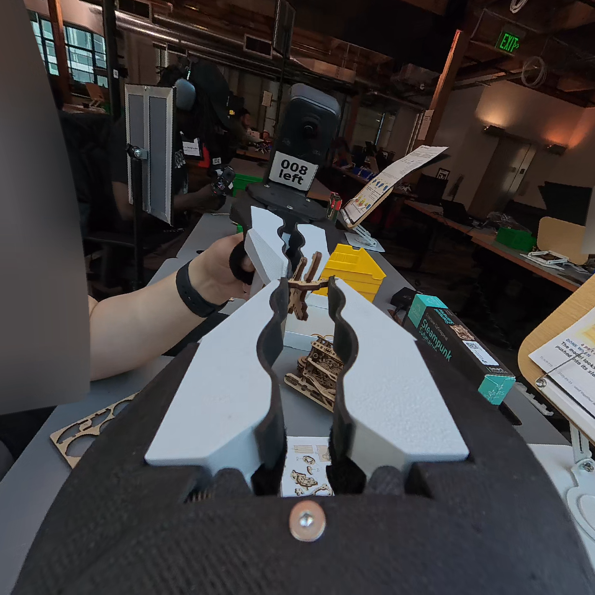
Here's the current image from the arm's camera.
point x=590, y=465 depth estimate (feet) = 1.3
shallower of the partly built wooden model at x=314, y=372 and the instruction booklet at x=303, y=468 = instruction booklet
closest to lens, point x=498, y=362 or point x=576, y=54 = point x=498, y=362
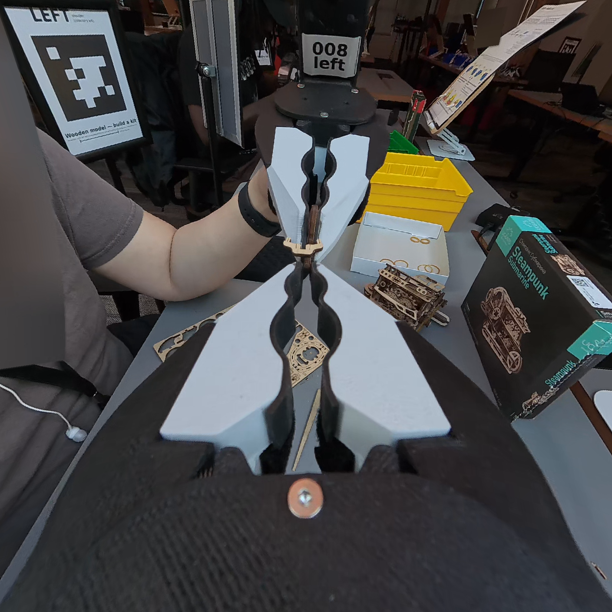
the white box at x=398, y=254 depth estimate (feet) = 2.0
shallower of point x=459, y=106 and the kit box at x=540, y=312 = kit box at x=540, y=312
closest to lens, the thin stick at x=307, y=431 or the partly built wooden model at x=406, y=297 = thin stick
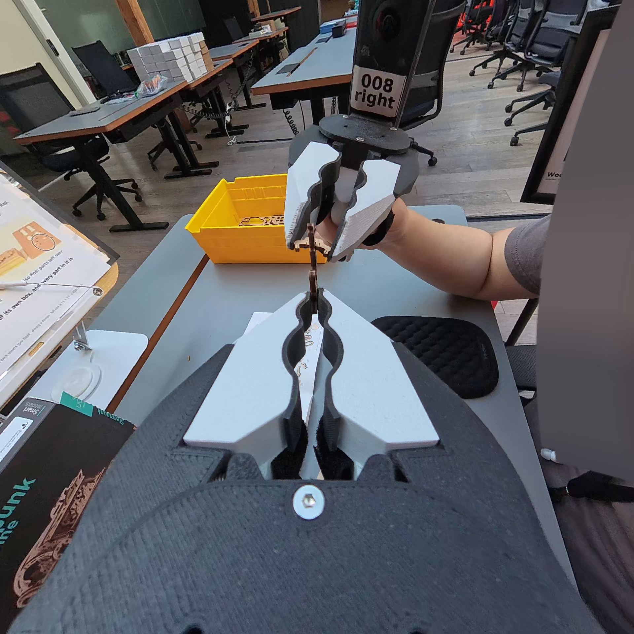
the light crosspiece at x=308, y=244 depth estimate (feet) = 0.5
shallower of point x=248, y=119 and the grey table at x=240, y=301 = grey table at x=240, y=301
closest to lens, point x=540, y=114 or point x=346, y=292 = point x=346, y=292
